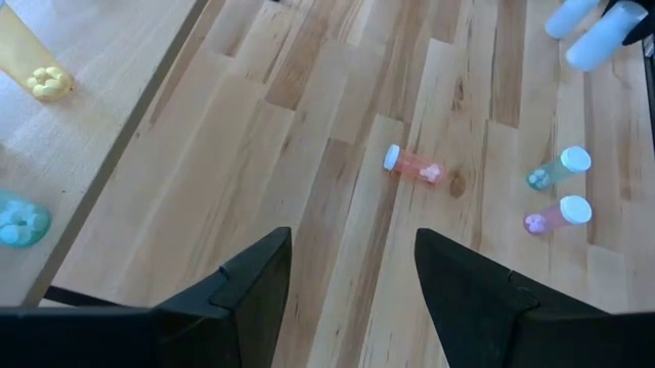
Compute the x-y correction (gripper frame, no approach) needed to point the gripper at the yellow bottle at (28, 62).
Left by 6.4 inches, up by 2.3 inches
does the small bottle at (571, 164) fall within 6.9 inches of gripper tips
No
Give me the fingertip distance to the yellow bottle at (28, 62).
7.5 inches
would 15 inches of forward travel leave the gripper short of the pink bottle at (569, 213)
No
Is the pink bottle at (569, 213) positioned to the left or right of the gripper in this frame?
Right
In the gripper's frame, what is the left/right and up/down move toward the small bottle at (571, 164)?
Right by 9.0 inches, down by 1.3 inches
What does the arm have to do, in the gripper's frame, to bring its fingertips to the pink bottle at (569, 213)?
Right by 8.4 inches, down by 2.8 inches, forward by 7.3 inches
